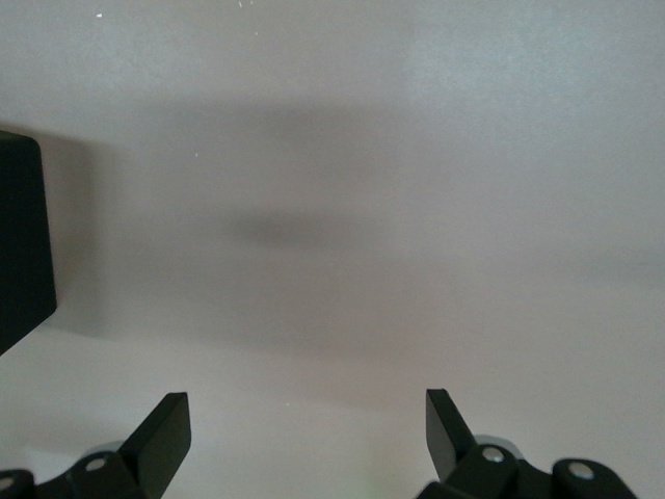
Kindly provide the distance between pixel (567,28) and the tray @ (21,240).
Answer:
56.3 centimeters
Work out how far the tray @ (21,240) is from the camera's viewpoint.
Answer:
42.9 centimeters
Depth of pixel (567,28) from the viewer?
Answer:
32.2 centimeters
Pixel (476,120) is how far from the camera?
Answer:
35.7 centimeters
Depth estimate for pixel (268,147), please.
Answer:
39.4 centimeters
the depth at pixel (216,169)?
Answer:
41.1 centimeters
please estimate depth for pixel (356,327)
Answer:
45.2 centimeters
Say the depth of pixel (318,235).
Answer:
42.0 centimeters
